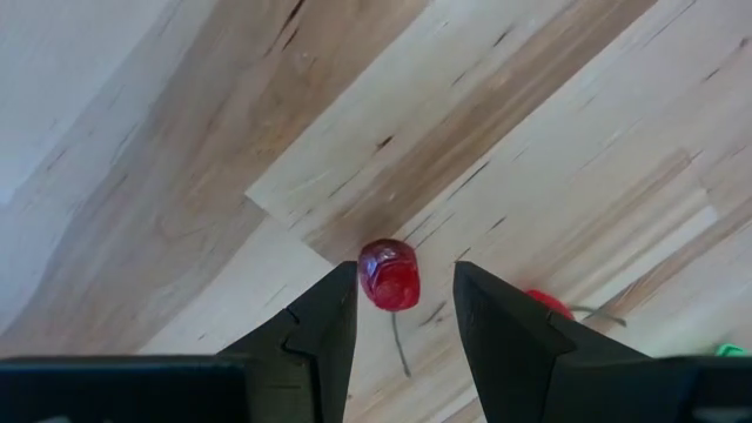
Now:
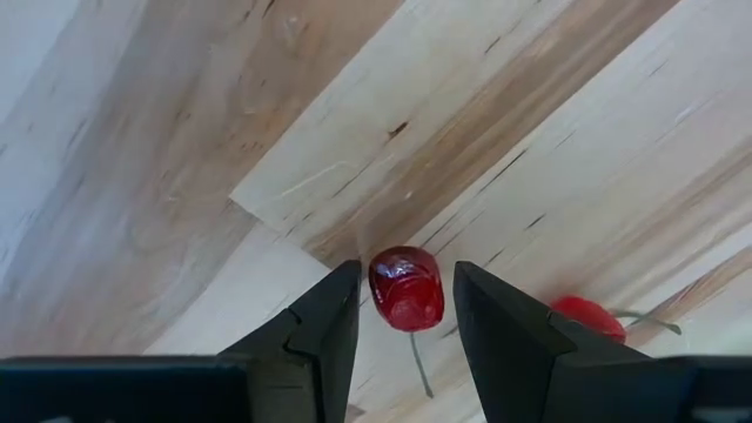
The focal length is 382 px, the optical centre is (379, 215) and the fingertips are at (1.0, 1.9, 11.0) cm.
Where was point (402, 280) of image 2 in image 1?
[385, 264]
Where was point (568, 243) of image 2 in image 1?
[526, 243]
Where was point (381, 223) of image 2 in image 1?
[369, 220]
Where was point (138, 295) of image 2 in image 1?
[160, 277]
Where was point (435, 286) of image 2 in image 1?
[412, 271]
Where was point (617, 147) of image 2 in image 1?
[562, 163]
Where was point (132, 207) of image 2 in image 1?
[164, 200]
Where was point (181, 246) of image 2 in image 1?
[202, 234]
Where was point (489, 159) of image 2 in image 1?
[458, 168]
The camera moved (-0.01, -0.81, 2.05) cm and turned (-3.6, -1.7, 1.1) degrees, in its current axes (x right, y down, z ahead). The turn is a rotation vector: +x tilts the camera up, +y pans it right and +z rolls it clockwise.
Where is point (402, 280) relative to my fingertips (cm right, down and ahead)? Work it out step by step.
Same point in image 1: (385, 264)
Lens distortion: small
Corrected for the turn = (385, 264) rotated by (3.6, 1.7, -1.1) degrees = (397, 240)
Shift in y = 240 - 280 = -40 px
Pixels from centre = 240 - 215 = 25 px
Depth = (focal length · move down - pixels from centre · move ahead) / shift = (382 · (-0.81) - 25 · 2.05) / (-40) = (-309.42 - 51.25) / (-40) = -360.67 / (-40) = 9.0 cm
Right of the camera = (x - centre x) · depth / focal length = (402 - 379) · 9.0 / 382 = 0.5 cm
Down from the camera = (y - centre y) · depth / focal length = (280 - 215) · 9.0 / 382 = 1.5 cm
Offset = (right, down, depth) - fingertips = (0.5, 1.5, 9.0) - (1.0, 1.9, 11.0) = (-0.5, -0.4, -2.0) cm
If I closed now, would that point be between the fingertips? maybe
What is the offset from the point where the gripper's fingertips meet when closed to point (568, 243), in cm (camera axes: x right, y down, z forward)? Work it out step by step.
Same point in image 1: (526, 243)
Lens distortion: small
Corrected for the turn = (526, 243) rotated by (3.6, 1.7, -1.1) degrees = (539, 216)
Shift in x = 539 - 568 = -29 px
Pixels from centre = 539 - 379 = 160 px
Depth = (focal length · move right - pixels from centre · move ahead) / shift = (382 · (-0.01) - 160 · 2.05) / (-29) = (-3.82 - 328) / (-29) = -331.82 / (-29) = 11.4 cm
Right of the camera = (x - centre x) · depth / focal length = (568 - 379) · 11.4 / 382 = 5.6 cm
Down from the camera = (y - centre y) · depth / focal length = (243 - 215) · 11.4 / 382 = 0.8 cm
Offset = (right, down, depth) - fingertips = (5.6, 0.8, 11.4) - (1.0, 1.9, 11.0) = (4.6, -1.1, 0.4) cm
If I closed now, would that point be between the fingertips? maybe
